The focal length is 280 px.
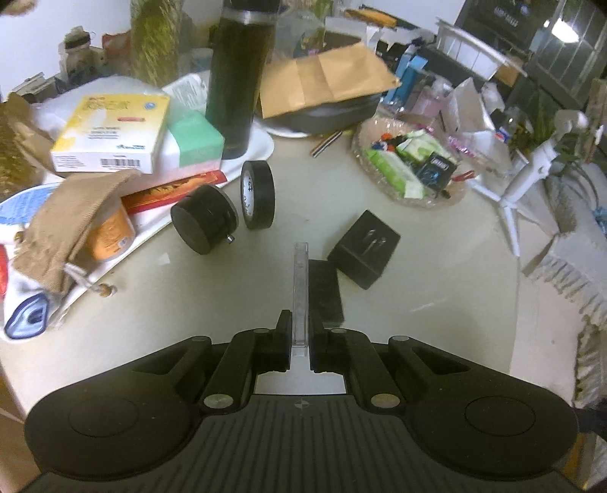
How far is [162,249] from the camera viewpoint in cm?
26.3

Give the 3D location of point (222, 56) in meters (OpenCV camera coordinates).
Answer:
(-0.087, -0.216, 0.247)

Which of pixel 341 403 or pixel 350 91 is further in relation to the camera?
pixel 350 91

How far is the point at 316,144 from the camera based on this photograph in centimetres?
43.4

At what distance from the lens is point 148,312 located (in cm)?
22.4

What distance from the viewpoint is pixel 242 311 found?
0.822ft

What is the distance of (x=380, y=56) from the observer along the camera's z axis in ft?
1.736

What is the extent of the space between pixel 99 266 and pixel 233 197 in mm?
173

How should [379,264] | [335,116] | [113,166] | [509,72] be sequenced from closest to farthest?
[113,166] < [379,264] < [335,116] < [509,72]

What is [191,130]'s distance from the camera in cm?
28.5

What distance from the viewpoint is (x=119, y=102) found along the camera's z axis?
225mm

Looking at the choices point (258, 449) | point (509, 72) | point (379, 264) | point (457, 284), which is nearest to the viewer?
point (258, 449)

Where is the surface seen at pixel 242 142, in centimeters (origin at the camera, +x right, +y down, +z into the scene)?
(-7.7, -14.6, 34.8)

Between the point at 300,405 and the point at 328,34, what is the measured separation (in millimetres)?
663

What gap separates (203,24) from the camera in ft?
2.009

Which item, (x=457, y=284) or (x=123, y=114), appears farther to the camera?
(x=457, y=284)

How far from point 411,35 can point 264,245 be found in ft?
2.764

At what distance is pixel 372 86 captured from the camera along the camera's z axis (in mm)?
338

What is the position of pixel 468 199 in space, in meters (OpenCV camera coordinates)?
(0.328, -0.103, 0.476)

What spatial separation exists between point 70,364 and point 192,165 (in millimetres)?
244

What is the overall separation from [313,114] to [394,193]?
164mm

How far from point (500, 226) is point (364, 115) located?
1.138 ft

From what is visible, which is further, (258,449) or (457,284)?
(457,284)
